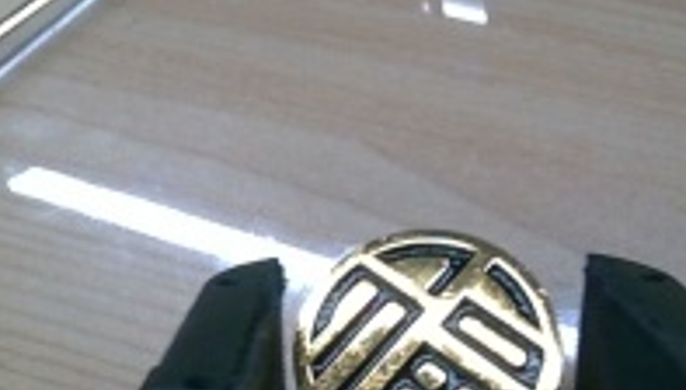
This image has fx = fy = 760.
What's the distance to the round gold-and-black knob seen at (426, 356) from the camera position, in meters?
Estimated at 0.082 meters.

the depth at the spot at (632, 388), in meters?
I'd say 0.076 meters.

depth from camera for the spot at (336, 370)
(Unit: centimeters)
Approximately 8.2 centimeters.

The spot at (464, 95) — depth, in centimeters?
Close to 14.9 centimeters.

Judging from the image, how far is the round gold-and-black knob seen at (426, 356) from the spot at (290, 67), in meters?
My estimate is 0.091 meters.

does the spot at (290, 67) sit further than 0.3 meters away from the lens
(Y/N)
N

